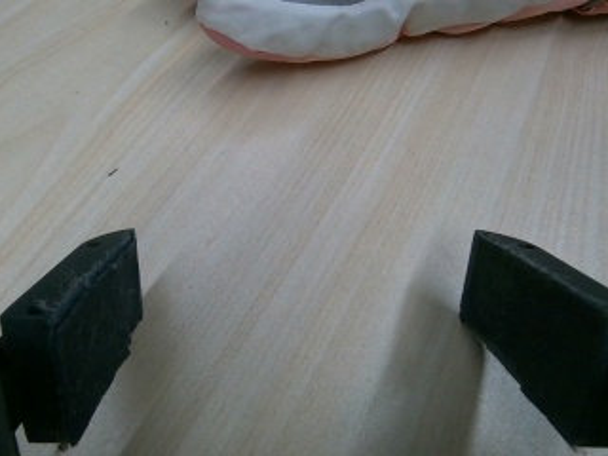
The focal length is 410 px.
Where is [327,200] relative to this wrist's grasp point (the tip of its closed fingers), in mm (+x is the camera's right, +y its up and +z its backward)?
(8, 16, -7)

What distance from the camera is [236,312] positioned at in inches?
4.07

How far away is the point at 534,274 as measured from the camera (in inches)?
2.87

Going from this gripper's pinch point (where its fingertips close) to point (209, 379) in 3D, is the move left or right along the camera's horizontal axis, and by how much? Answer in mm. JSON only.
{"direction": "left", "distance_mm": 21}

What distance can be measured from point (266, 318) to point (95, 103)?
9.1cm

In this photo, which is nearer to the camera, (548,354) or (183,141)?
(548,354)

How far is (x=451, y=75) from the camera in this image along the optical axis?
0.489ft

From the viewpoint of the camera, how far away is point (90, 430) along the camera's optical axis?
88 millimetres

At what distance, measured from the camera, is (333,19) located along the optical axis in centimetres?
13.1

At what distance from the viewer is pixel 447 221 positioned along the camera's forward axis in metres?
0.121

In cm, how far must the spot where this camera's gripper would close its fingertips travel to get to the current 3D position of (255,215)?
1.7

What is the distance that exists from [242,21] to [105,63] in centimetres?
5.3

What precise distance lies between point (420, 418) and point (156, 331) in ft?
0.215

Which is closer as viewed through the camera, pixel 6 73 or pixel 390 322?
pixel 390 322

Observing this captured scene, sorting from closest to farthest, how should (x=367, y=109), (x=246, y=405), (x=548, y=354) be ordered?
(x=548, y=354) < (x=246, y=405) < (x=367, y=109)

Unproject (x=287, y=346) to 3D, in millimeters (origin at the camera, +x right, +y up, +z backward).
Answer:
(-4, -29, -101)

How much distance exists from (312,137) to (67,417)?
9.9 centimetres

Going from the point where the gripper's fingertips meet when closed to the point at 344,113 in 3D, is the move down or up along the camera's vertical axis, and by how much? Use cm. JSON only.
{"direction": "up", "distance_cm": 4.5}

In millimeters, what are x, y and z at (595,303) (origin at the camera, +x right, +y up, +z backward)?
(42, -11, -63)

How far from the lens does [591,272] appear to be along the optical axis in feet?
0.386

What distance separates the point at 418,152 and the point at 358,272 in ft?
0.151

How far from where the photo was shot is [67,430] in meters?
0.060

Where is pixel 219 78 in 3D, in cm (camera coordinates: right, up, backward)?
(-2.9, 5.1, -14.0)

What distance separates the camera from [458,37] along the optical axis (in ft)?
0.521

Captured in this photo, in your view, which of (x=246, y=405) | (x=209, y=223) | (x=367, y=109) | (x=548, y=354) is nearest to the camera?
(x=548, y=354)

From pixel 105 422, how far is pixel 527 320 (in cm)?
8.9

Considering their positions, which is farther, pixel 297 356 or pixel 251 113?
pixel 251 113
